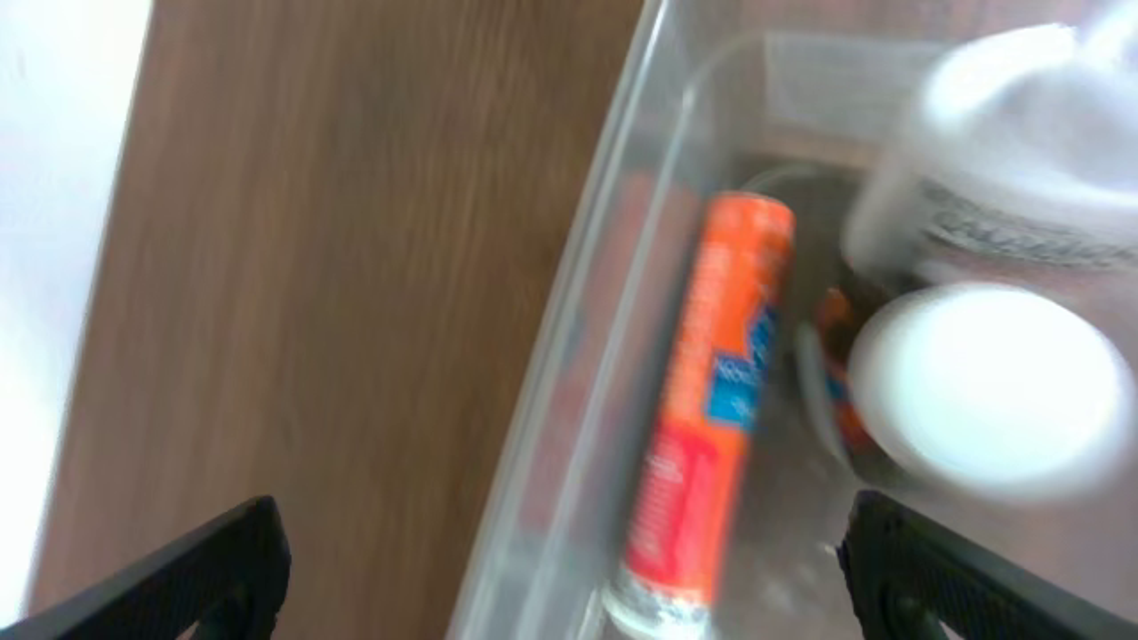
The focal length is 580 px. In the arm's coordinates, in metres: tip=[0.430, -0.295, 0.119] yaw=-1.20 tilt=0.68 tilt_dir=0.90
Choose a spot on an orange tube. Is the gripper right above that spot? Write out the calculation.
Orange tube: at (701, 409)
Going straight down, the gripper lands at: (677, 463)
Gap right in the picture ~ 0.007 m
Gap up in the picture ~ 0.016 m
Picture right, in the arm's axes = (cos(yaw), sin(yaw)) = (cos(-1.20), sin(-1.20)) = (0.362, -0.932)
Picture up, in the arm's axes = (-sin(yaw), cos(yaw)) = (0.932, 0.362)
Move = gap right * picture right + gap up * picture up = 0.007 * (0.362, -0.932) + 0.016 * (0.932, 0.362) = (0.017, -0.001) m
Goal = tip + move = (0.430, -0.295) + (0.017, -0.001) = (0.447, -0.296) m
Length of the move = sqrt(0.017**2 + (-0.001)**2) = 0.017 m
Lined up (within 0.02 m)? 0.017 < 0.02, so yes
